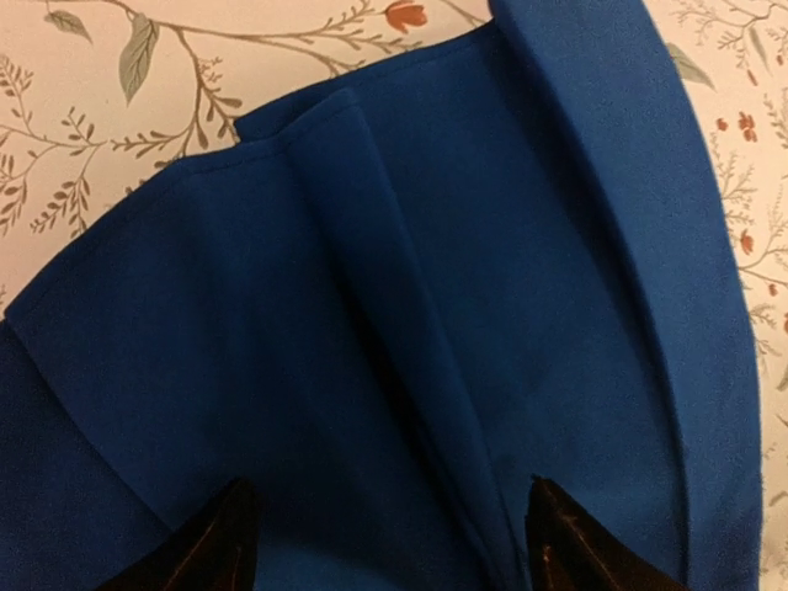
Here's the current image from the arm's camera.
To line up with the blue cloth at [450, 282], the gripper must shift right.
